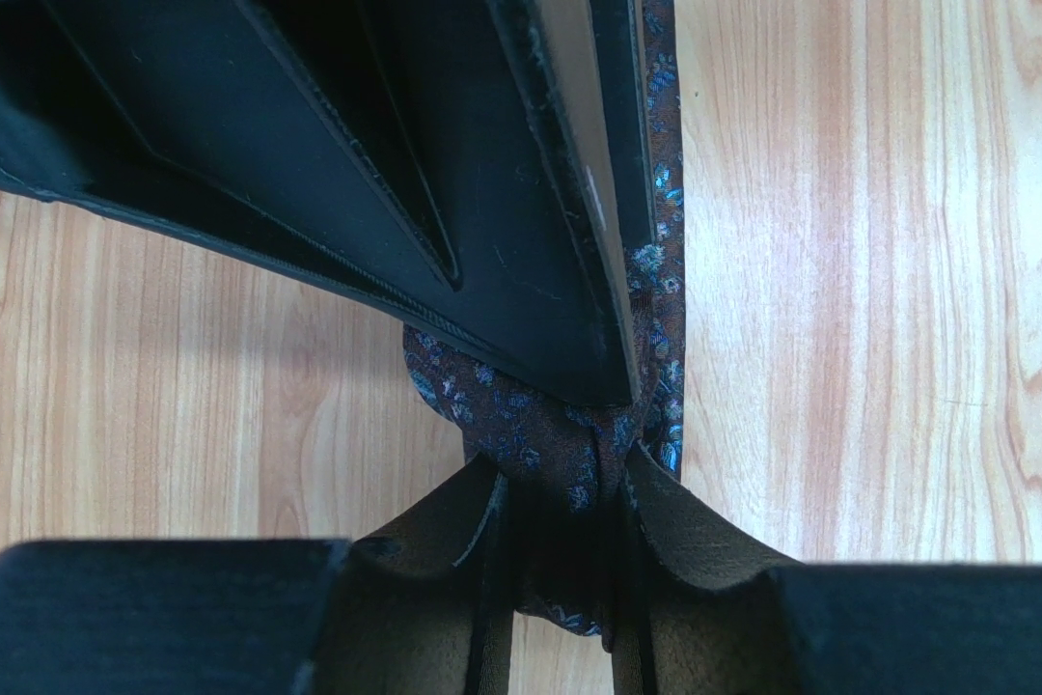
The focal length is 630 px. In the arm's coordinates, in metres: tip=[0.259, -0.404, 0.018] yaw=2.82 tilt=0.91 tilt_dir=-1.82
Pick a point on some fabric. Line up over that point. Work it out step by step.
Fabric: pixel (553, 435)
Where the gripper would land: (571, 428)
Error right in the picture ≈ 0.001 m
Error up in the picture ≈ 0.003 m
Picture right, in the arm's axes = (cos(yaw), sin(yaw)) = (cos(2.82), sin(2.82)) = (-0.949, 0.316)
Picture up, in the arm's axes = (-sin(yaw), cos(yaw)) = (-0.316, -0.949)
Move = error right × picture right + error up × picture up = 0.001 × (-0.949, 0.316) + 0.003 × (-0.316, -0.949) = (-0.002, -0.003) m
Target = tip + move = (0.259, -0.404) + (-0.002, -0.003) = (0.257, -0.407) m
Distance to move = √((-0.002)² + (-0.003)²) = 0.004 m
Lined up to begin with (within 0.02 m)? 0.004 < 0.02, so yes
